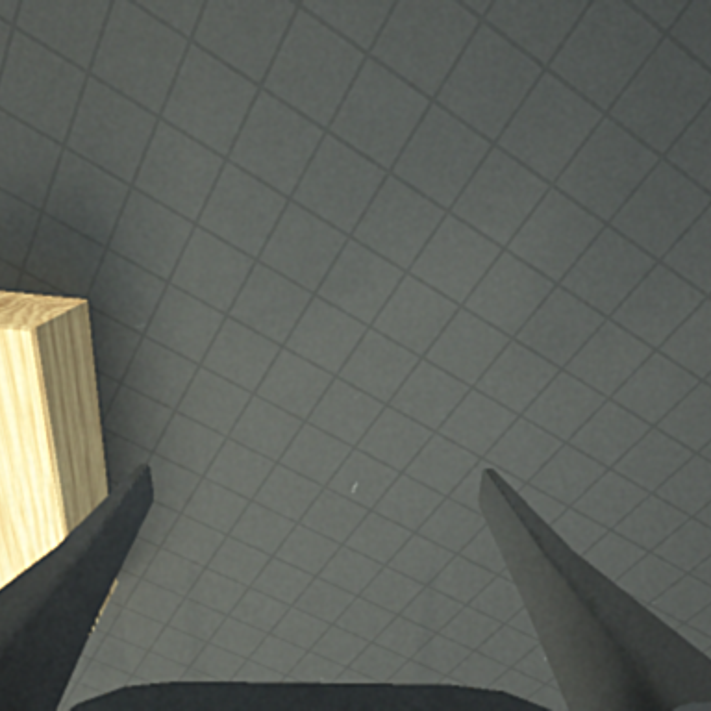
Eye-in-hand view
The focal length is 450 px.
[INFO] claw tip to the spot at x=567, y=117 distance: 12.2 cm
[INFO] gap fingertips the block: 9.3 cm
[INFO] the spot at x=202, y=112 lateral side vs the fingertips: Left
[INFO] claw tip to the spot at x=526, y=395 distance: 8.0 cm
